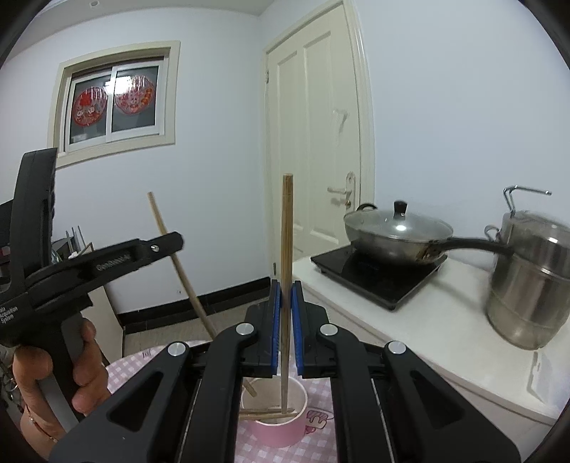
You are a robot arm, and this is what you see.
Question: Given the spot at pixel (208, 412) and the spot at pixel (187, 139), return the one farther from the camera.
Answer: The spot at pixel (187, 139)

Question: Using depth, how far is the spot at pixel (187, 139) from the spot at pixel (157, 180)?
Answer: Approx. 0.34 m

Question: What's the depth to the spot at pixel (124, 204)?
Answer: Approx. 1.20 m

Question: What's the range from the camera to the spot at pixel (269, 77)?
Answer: Approx. 1.36 m

